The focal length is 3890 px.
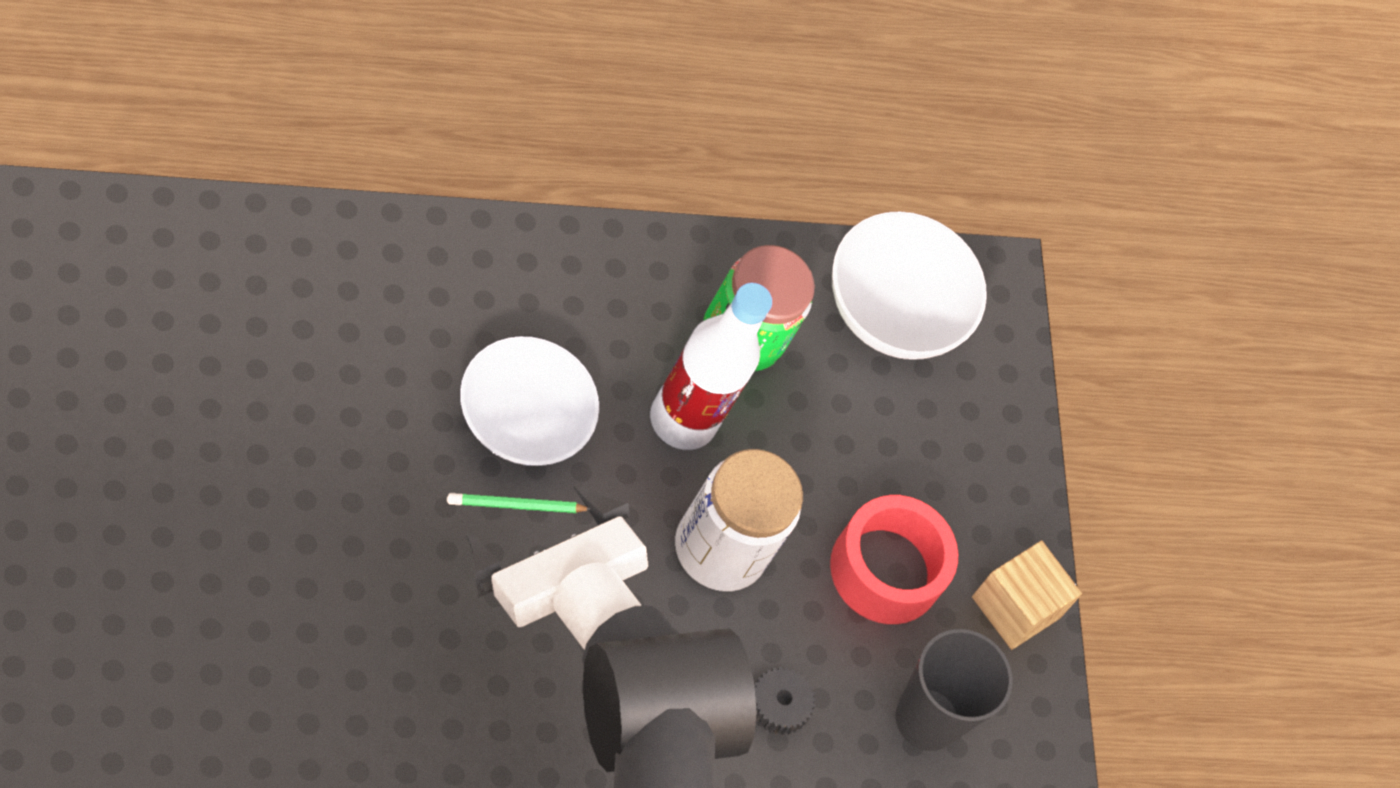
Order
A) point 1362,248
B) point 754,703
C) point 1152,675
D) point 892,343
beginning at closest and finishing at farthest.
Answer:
point 754,703
point 892,343
point 1152,675
point 1362,248

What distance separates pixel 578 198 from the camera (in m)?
4.168

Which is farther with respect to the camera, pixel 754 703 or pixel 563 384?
pixel 563 384

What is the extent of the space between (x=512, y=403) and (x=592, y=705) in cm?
40.2

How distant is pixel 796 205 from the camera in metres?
4.234

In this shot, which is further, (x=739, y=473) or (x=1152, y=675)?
(x=1152, y=675)

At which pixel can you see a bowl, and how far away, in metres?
[529, 401], 3.329 metres

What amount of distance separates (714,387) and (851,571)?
0.201 meters

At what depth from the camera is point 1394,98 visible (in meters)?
4.502

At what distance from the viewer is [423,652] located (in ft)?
10.529

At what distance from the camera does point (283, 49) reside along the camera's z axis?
13.629 feet

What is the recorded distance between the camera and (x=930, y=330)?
3.458 m

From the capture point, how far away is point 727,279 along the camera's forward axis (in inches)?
131.28

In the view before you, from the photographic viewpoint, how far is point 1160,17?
4467mm

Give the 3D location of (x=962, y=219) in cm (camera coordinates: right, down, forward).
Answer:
(28.9, -19.2, 428.0)

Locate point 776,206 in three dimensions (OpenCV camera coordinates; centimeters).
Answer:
(8.3, -20.4, 422.7)

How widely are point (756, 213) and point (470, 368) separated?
3.189 ft

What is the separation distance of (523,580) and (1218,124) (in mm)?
1592
